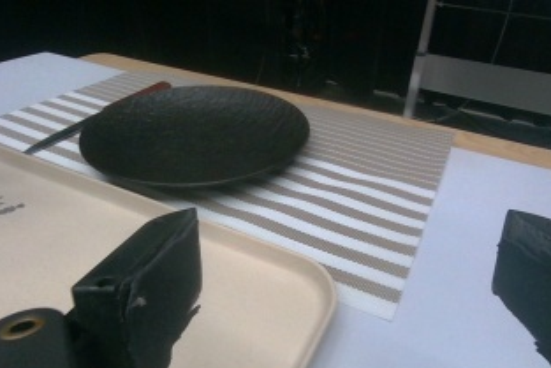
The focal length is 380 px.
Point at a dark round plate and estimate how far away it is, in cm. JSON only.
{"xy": [189, 136], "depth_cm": 37.6}
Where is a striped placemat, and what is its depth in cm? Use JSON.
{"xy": [342, 206], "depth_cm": 30.9}
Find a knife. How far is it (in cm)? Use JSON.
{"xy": [64, 134], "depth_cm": 38.0}
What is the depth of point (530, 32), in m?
1.58
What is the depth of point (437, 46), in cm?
170.8
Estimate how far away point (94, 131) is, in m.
0.35
